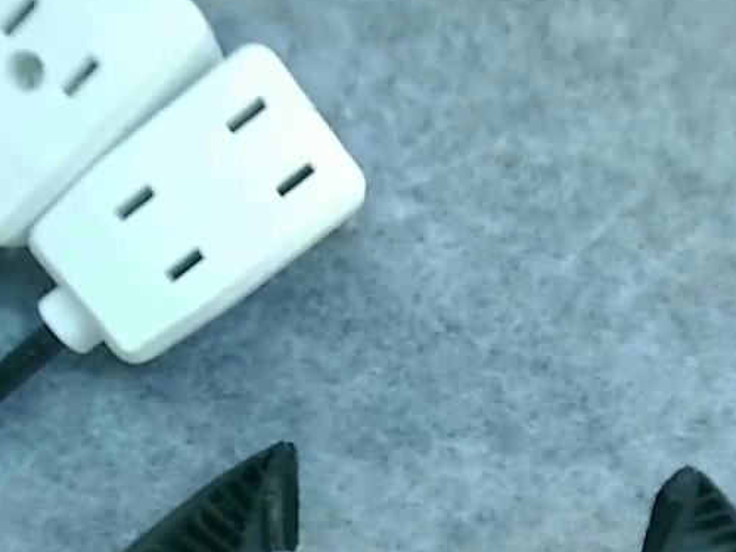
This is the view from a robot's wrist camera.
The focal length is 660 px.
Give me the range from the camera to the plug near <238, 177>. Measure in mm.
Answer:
about 100 mm
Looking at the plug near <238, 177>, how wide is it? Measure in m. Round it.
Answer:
about 0.03 m
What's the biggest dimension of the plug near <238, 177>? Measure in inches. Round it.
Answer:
about 2 in
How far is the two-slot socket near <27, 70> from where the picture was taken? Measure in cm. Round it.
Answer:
about 10 cm
